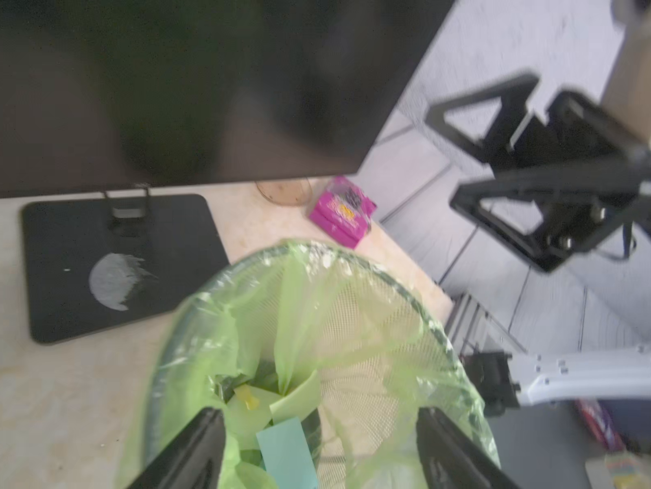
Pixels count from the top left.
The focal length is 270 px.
Q: How far is the spot at 485,230 from me, looking through this camera?
Options: 9.2 cm | 4.7 cm | 34.7 cm | 17.9 cm
A: 17.9 cm
Q: closer one? the spot at 387,100 / the spot at 519,119
Options: the spot at 387,100 | the spot at 519,119
A: the spot at 519,119
Q: please estimate depth for the spot at 165,144
Options: 37.4 cm | 26.2 cm | 53.2 cm
A: 26.2 cm
Q: The spot at 368,266 is how far from the camera?
Options: 12.6 cm | 25.3 cm
A: 25.3 cm
Q: I'm wondering how far the spot at 148,177 is from the spot at 45,139.
Options: 2.0 cm | 4.1 cm | 8.4 cm
A: 8.4 cm
